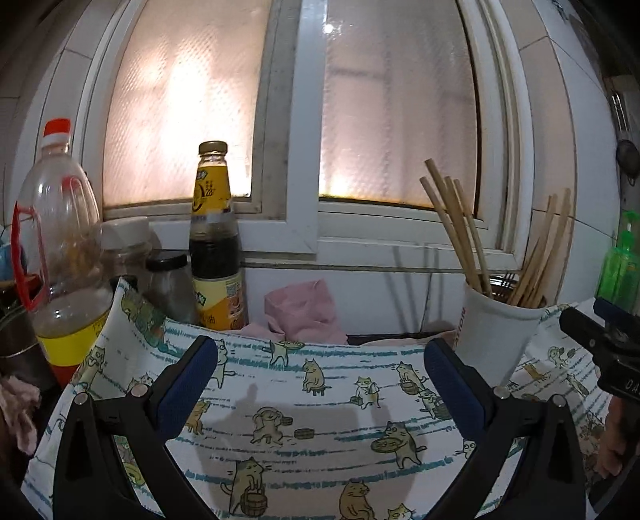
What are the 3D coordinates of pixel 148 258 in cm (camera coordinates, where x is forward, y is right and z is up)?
(23.9, -19.9, 1.1)

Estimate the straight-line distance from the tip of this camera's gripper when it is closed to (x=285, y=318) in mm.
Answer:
155

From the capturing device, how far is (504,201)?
34.7 centimetres

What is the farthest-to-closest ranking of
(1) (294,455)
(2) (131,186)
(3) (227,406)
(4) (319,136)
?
(2) (131,186) → (4) (319,136) → (3) (227,406) → (1) (294,455)

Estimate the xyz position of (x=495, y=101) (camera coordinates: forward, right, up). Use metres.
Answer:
(0.290, 0.334, 0.315)

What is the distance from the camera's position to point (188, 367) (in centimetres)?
7.6

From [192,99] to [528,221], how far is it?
0.580m

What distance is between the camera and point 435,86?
1.047 ft

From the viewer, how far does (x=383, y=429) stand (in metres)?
0.175

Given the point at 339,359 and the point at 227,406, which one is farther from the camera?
the point at 339,359

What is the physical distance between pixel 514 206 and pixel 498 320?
0.295m

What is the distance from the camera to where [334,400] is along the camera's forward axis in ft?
0.694

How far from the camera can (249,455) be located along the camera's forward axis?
144 mm

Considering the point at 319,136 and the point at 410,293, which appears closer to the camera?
the point at 319,136

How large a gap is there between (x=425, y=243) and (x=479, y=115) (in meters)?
0.287

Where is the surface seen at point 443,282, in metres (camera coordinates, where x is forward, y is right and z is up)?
(0.319, 0.178, -0.020)

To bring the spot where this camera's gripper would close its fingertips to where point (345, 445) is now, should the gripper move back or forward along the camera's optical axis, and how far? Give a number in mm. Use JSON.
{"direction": "forward", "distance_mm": 30}

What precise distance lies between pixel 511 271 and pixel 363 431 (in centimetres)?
35.6

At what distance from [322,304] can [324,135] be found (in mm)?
259

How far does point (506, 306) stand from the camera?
149 millimetres

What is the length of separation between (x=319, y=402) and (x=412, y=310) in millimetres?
189

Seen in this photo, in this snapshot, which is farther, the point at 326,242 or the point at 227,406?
the point at 326,242

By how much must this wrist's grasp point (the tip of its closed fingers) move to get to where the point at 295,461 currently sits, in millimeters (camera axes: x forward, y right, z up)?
(13, -17, -113)

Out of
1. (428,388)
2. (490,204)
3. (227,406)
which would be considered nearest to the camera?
(227,406)

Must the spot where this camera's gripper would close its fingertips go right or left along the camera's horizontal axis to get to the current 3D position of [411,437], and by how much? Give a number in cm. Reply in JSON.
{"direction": "right", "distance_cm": 8.0}

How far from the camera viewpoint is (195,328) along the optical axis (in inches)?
8.89

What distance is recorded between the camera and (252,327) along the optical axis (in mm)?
269
